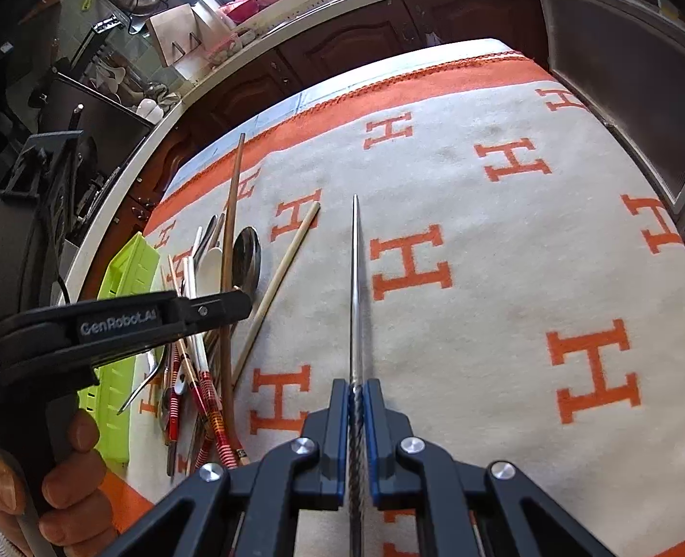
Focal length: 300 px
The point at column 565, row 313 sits 0.113 m from the camera.
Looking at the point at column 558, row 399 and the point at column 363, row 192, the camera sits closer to the point at column 558, row 399.
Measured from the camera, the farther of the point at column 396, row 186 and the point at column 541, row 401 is the point at column 396, row 186.
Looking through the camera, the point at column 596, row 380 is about 0.091 m away.
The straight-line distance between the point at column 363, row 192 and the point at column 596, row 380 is 0.193 m.
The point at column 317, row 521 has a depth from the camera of 0.116 m.
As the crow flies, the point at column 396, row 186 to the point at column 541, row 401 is 0.166 m.
